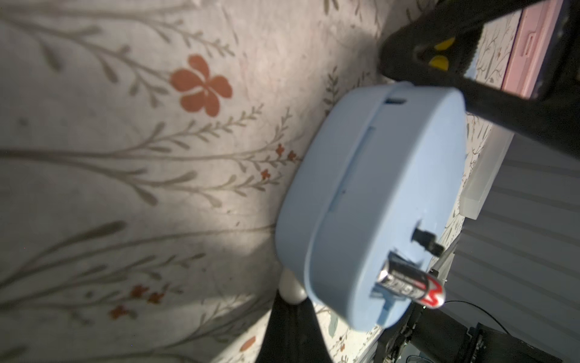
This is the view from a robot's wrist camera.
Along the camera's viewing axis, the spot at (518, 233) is 42.4 cm out.
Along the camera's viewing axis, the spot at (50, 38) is 3.5 cm out.
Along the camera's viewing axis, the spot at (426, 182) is 7.3 cm out.
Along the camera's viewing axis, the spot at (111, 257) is 4.9 cm out.
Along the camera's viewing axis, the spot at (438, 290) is 8.1 cm out.
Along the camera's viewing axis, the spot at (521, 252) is 42.5 cm out.
